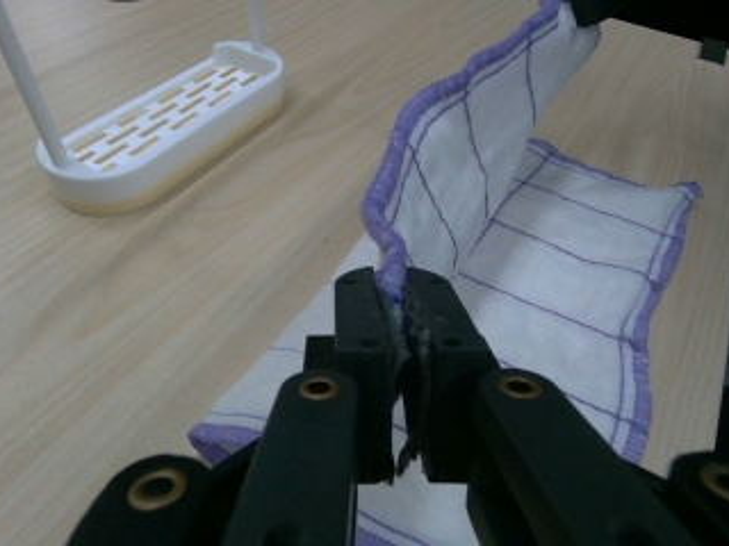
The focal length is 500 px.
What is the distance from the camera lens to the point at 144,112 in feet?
0.970

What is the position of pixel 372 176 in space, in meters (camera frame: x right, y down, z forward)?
(0.004, -0.057, 0.293)

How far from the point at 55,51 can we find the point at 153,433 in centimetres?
32.3

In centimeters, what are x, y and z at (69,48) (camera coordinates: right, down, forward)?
(-22.1, -16.8, 36.0)

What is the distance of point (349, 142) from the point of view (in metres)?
0.312

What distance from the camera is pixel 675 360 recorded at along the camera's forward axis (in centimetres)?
22.7

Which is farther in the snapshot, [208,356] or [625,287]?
[625,287]

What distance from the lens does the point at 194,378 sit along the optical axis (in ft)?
0.649

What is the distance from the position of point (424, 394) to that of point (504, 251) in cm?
19.4

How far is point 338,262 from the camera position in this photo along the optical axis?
246 mm

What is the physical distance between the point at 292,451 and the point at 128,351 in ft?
0.558

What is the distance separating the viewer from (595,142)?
0.336 meters

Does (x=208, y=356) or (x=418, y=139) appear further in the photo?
(x=208, y=356)

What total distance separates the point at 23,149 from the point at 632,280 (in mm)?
346

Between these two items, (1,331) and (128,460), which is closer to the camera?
(128,460)

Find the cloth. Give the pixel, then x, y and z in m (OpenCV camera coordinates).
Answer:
(550, 283), at (0.092, 0.005, 0.250)

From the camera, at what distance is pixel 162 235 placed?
0.811ft

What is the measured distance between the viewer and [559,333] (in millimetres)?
230
